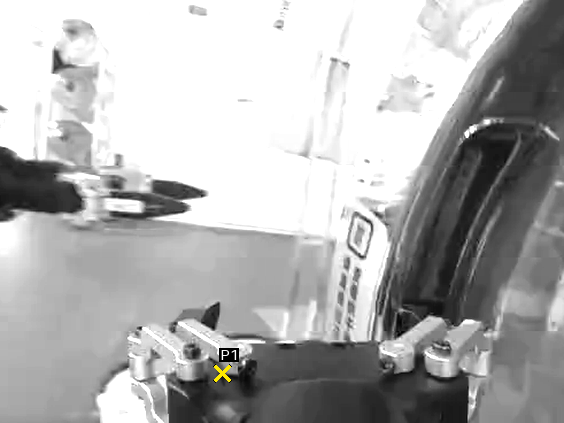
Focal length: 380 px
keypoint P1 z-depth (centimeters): 12.9
